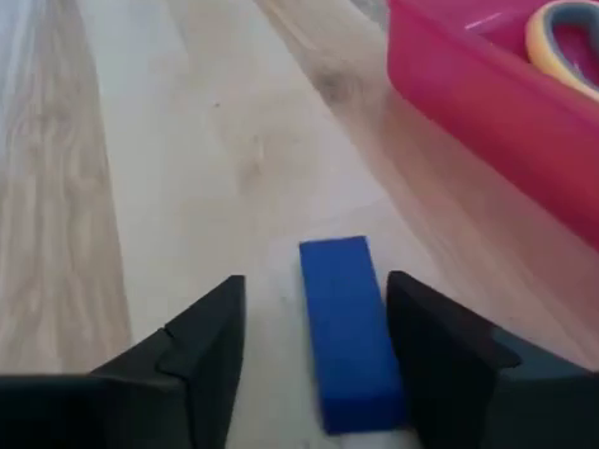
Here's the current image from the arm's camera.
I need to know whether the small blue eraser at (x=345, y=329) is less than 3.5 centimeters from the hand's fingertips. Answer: Yes
